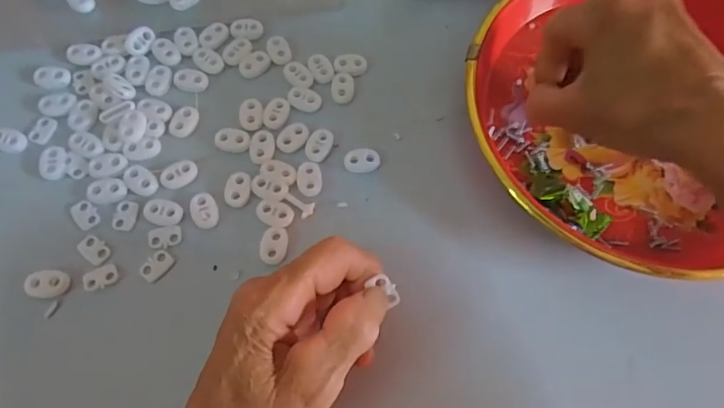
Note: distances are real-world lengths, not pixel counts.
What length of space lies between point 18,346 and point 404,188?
0.225 metres

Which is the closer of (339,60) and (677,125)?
(677,125)

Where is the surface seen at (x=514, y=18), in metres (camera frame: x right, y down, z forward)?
(0.101, -0.123, 0.330)

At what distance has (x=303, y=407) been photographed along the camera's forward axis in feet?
0.648

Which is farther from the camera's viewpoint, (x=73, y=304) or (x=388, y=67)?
(x=388, y=67)

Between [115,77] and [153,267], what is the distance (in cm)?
13.0

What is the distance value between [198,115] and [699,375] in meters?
0.318

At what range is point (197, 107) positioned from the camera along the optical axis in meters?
0.321

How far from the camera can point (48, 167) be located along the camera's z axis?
0.968 feet

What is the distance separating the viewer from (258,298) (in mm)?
209

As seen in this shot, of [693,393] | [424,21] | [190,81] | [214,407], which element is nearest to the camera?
[214,407]

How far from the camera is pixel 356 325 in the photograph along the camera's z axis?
209 mm

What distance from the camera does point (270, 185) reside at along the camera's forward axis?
11.75 inches

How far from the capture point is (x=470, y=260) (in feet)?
0.943

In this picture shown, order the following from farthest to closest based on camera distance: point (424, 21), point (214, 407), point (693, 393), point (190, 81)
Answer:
1. point (424, 21)
2. point (190, 81)
3. point (693, 393)
4. point (214, 407)

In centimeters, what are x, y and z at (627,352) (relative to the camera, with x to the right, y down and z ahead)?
(14.3, 8.0, 26.9)

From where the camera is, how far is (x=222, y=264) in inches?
11.24

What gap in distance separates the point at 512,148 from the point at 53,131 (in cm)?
28.6

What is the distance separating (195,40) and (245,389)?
9.44 inches

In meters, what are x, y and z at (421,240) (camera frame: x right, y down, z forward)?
(0.035, 0.021, 0.291)

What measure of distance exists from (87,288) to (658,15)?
31.6 centimetres

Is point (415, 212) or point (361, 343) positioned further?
point (415, 212)

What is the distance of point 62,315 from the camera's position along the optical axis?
0.875ft
